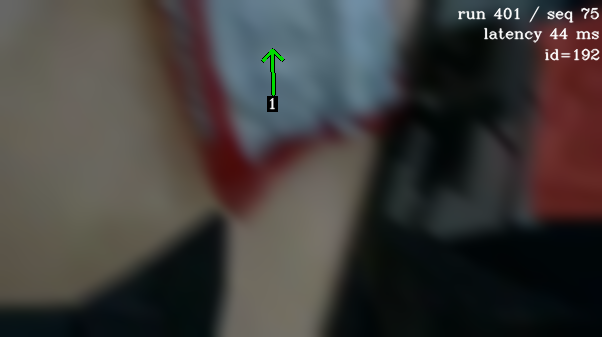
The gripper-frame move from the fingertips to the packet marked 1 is 0.01 m to the left, 0.05 m up and 0.04 m forward.
